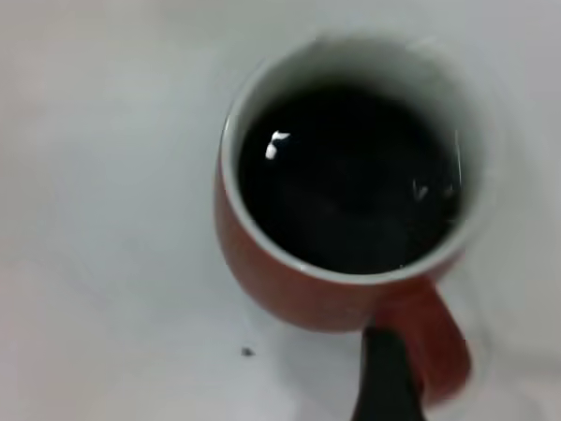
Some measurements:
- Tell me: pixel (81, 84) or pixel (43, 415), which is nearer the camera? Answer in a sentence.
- I'd say pixel (43, 415).
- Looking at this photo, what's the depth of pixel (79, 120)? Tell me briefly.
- Approximately 266 millimeters.
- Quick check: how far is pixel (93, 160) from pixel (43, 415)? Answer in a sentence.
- I'd say 110 millimeters.
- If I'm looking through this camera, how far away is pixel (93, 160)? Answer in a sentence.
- It's about 261 millimeters away.
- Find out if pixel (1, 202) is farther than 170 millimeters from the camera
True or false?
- True
